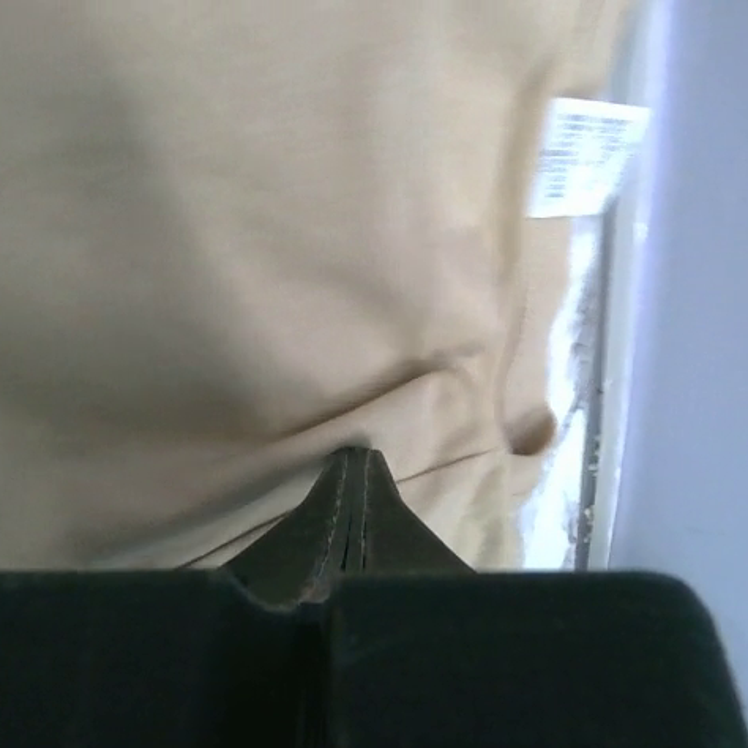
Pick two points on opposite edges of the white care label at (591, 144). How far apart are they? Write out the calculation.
Physical span ≈ 3.3 cm
Endpoints: (577, 215), (600, 102)
Apparent span = √((600 − 577)² + (215 − 102)²) = 115 px
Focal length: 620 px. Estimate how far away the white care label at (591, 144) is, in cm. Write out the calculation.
Depth = focal length × physical span ÷ apparent span = 620 × 3.3 ÷ 115 = 17.8 cm
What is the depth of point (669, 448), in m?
0.28
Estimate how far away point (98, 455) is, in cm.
11.8
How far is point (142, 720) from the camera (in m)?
0.03
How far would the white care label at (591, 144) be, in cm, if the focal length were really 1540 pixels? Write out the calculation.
Depth = focal length × physical span ÷ apparent span = 1540 × 3.3 ÷ 115 = 44.2 cm
